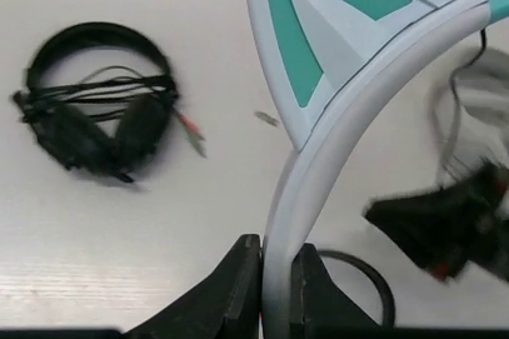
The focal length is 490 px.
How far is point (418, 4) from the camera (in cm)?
11.7
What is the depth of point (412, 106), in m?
0.684
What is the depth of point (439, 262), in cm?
42.9
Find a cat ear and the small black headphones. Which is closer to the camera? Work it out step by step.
Cat ear: at (327, 1), depth ≈ 11.6 cm
Small black headphones: at (138, 99), depth ≈ 52.3 cm
Compare the depths: 11.6 < 52.3
Closer: cat ear
